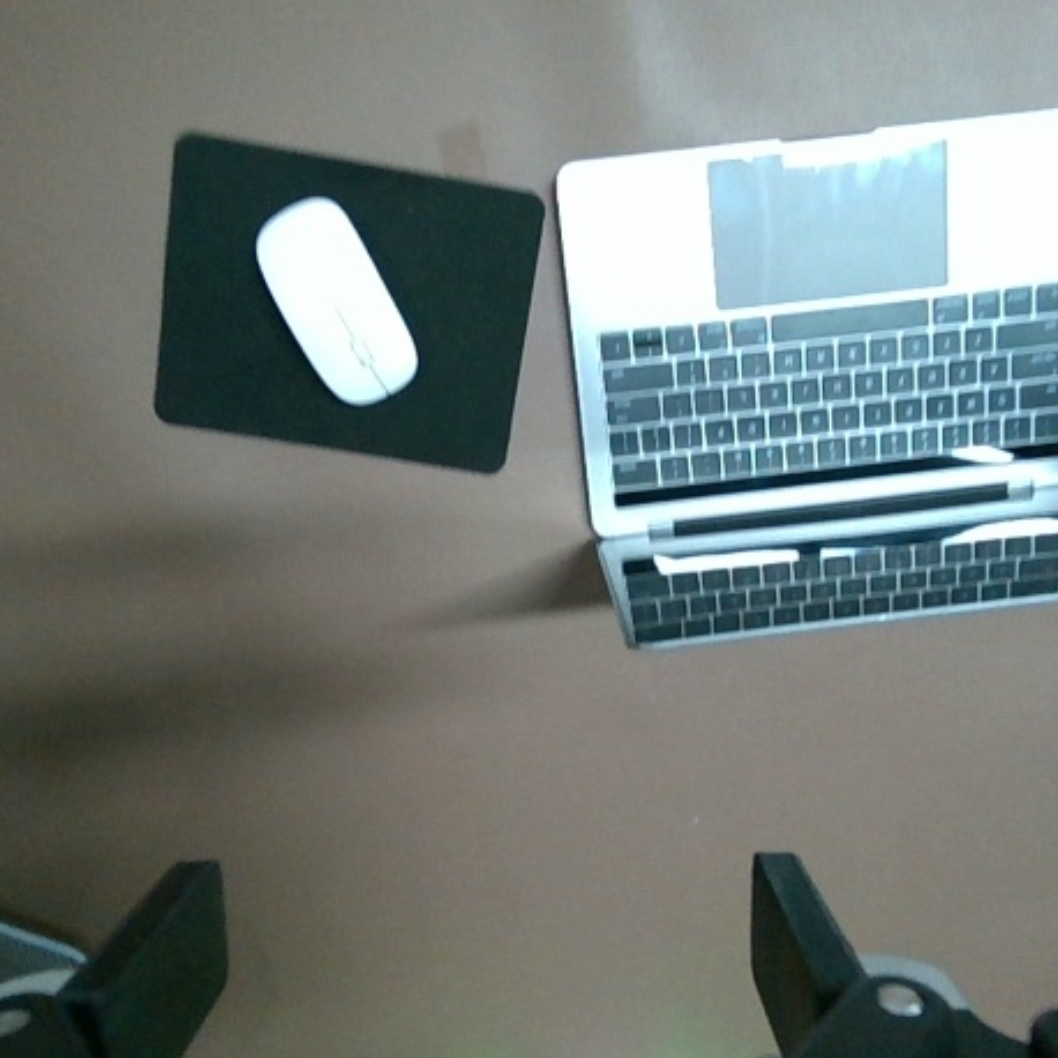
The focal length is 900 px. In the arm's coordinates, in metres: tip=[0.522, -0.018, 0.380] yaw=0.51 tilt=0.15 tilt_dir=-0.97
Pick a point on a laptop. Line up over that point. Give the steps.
Laptop: at (832, 333)
Spot straight below the gripper: (523, 495)
Gap right in the image ≈ 0.181 m
Gap up in the image ≈ 0.091 m
Image right, in the arm's axes = (cos(yaw), sin(yaw)) = (cos(0.51), sin(0.51)) = (0.873, 0.488)
Image up, in the arm's axes = (-sin(yaw), cos(yaw)) = (-0.488, 0.873)
Move = gap right × image right + gap up × image up = 0.181 × (0.873, 0.488) + 0.091 × (-0.488, 0.873) = (0.114, 0.168) m
Goal = tip + move = (0.522, -0.018) + (0.114, 0.168) = (0.636, 0.150) m
Length of the move = √(0.114² + 0.168²) = 0.203 m
Lined up before moving (within 0.02 m)? 0.203 ≥ 0.02, so no
